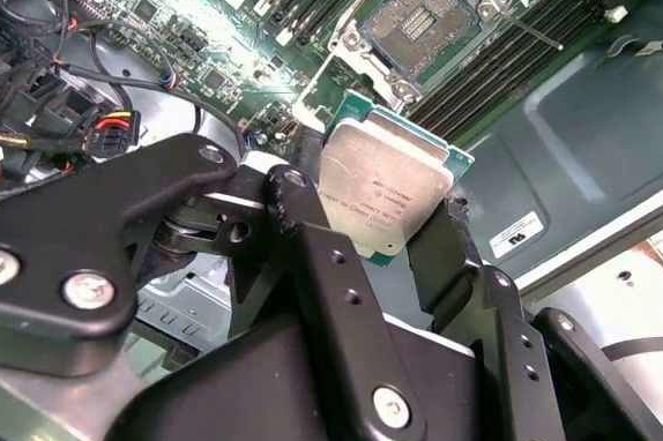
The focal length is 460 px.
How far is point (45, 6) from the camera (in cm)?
28.6
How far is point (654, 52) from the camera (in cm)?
25.5
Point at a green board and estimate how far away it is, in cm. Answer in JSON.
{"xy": [185, 7], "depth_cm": 28.6}
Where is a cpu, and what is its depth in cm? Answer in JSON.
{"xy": [386, 186], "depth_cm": 14.5}
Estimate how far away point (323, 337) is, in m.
0.071
